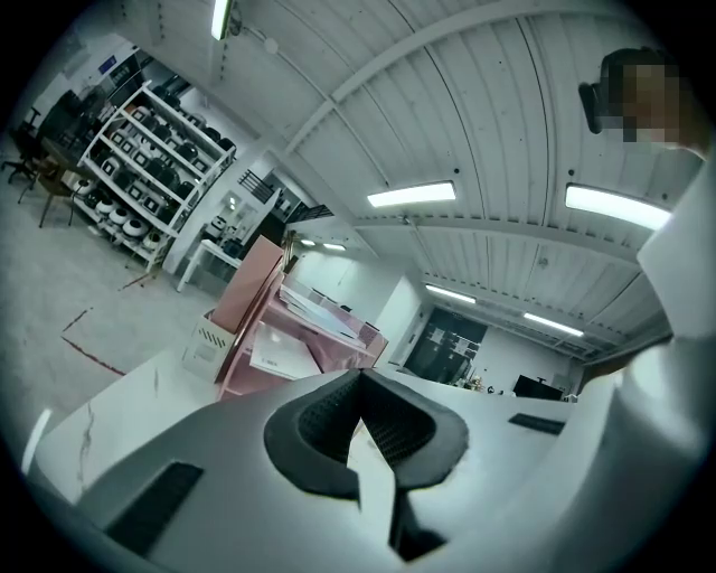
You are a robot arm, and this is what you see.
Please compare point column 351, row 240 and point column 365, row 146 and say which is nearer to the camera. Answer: The nearer one is point column 365, row 146.
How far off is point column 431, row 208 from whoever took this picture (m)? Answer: 2.28 m or so.
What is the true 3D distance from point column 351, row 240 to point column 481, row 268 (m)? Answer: I'd say 3.36 m.
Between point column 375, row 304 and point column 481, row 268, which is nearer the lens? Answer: Point column 481, row 268, it seems.
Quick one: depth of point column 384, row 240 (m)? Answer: 3.89 m.
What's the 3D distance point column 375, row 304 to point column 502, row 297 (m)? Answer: I get 2.84 m.
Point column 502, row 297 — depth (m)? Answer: Approximately 2.95 m.
